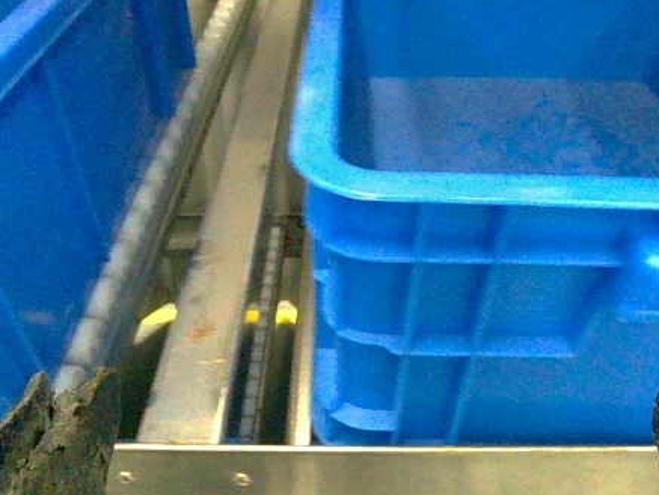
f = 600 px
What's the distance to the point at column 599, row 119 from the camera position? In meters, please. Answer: 0.551 meters.
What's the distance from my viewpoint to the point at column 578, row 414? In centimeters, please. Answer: 26.1 centimeters.
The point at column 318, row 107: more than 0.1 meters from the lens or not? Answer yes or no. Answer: Yes.
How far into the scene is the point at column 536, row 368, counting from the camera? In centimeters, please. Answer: 24.0 centimeters.
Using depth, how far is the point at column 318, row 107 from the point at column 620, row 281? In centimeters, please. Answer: 12.7 centimeters.
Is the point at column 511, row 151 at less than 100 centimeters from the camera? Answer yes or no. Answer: Yes.
